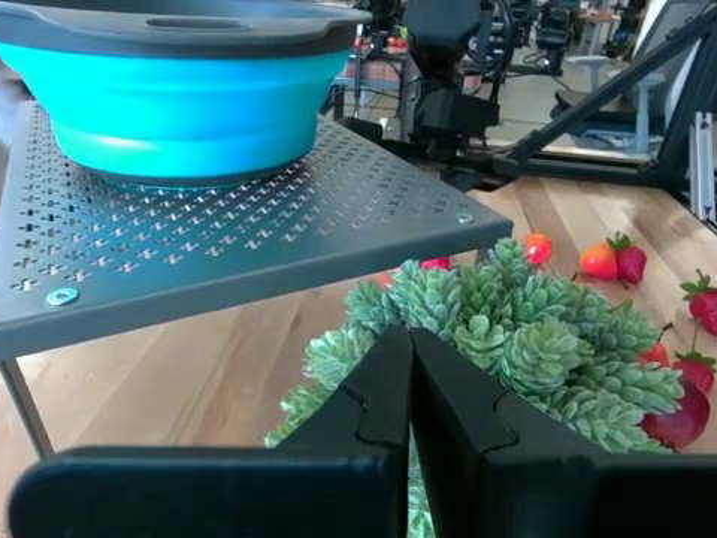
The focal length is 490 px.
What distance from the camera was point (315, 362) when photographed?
16.4 cm

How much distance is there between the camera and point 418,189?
274mm

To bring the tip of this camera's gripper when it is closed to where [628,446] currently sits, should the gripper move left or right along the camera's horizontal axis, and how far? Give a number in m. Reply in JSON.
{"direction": "right", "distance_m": 0.067}

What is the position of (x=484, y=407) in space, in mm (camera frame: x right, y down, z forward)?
(18, 20, 69)

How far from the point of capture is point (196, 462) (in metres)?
0.035

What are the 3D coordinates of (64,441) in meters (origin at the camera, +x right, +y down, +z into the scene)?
(-0.170, 0.100, 0.278)

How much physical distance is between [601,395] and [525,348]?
0.094ft

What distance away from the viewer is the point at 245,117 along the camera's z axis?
0.734 ft

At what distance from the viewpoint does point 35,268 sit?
0.181 metres

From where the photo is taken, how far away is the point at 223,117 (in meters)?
0.219

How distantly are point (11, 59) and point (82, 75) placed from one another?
40 millimetres

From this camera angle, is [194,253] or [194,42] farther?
[194,253]

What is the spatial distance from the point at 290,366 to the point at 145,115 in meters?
0.199

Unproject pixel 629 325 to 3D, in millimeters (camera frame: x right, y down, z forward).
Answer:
(101, 21, 179)

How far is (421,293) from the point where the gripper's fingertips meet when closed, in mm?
68

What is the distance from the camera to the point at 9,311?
156 mm

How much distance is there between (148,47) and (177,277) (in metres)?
0.085

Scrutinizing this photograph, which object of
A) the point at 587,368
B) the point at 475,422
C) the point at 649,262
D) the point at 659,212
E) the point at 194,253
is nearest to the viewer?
the point at 475,422

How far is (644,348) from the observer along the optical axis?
176 millimetres

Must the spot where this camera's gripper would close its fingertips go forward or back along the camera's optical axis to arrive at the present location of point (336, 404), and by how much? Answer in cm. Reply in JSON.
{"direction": "back", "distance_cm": 4.0}

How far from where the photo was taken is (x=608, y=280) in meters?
0.478

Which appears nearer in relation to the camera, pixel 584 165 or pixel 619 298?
pixel 619 298

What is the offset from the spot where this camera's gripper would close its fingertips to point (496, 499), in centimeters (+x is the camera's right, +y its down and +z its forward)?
(0.5, 0.7, -5.4)

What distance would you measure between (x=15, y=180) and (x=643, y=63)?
0.738m

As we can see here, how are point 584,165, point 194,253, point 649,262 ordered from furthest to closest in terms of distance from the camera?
point 584,165 > point 649,262 > point 194,253

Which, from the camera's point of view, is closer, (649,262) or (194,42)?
(194,42)

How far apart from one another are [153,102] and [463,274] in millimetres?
148
